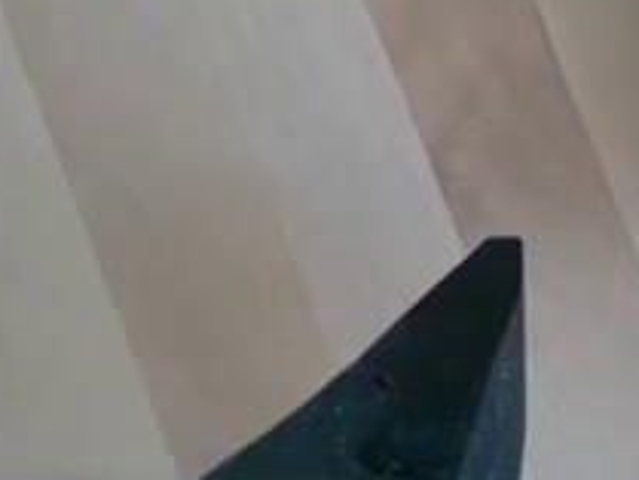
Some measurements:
Depth estimate for the spot at pixel x=10, y=246, please. No need to be exact. Answer in a sentence.
That's 28 cm.
How far back from the lens is the spot at pixel x=585, y=178? No need to be exact. Tell me briefly.
Somewhere near 28 cm.
How far back from the lens is the spot at pixel x=460, y=236? No need to be exact. Answer in a sentence.
The camera is 28 cm from the spot at pixel x=460, y=236.
Tell me how far into the scene the spot at pixel x=554, y=310 sits, measured from the camera. No need to be exact. Answer in a sentence.
It's roughly 28 cm from the lens.
The spot at pixel x=129, y=71 from the spot at pixel x=460, y=236, distance? No need to be exact. Tell me briefly.
Close to 10 cm.
Are the camera and the spot at pixel x=50, y=203 more than 10 cm apart? Answer yes or no.
Yes
Please give distance of the spot at pixel x=554, y=310 from the spot at pixel x=350, y=111. No need to be exact. Tell me briefly.
Close to 8 cm.
Would you say the spot at pixel x=129, y=71 sits under 10 cm away from the camera? Answer yes or no.
No
